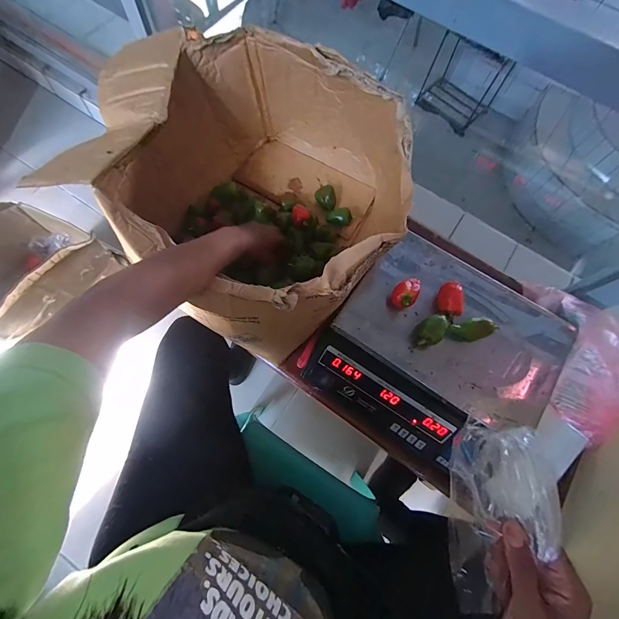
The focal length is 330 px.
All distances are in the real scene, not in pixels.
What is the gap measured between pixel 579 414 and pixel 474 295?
0.29 metres

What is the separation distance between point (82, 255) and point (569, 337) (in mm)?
1058

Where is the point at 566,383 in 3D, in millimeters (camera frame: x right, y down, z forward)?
(464, 133, 597)

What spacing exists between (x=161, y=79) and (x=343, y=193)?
0.40 metres

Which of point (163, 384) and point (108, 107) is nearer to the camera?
point (108, 107)

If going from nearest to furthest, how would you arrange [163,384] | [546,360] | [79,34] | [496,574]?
1. [496,574]
2. [546,360]
3. [163,384]
4. [79,34]

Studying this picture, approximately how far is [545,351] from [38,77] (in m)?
1.89

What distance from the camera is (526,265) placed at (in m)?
1.08

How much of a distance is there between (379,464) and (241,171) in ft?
2.81

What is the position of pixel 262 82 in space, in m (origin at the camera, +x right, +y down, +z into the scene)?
(-0.092, -0.440, 0.630)

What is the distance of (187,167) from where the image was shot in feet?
2.17

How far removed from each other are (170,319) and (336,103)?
1.668ft

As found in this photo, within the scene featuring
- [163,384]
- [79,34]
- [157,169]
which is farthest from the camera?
[79,34]

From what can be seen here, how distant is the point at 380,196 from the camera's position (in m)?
0.70

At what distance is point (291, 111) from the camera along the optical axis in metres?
0.70

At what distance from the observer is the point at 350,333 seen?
524 millimetres

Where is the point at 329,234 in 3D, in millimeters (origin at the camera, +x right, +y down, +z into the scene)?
(40, -152, 657)

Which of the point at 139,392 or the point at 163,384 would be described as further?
the point at 163,384

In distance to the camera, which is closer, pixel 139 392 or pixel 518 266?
pixel 139 392

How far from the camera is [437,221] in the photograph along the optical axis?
116.6 cm

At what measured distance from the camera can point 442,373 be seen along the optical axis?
504mm

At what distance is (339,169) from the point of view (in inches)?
29.47

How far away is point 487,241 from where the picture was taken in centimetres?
112.1
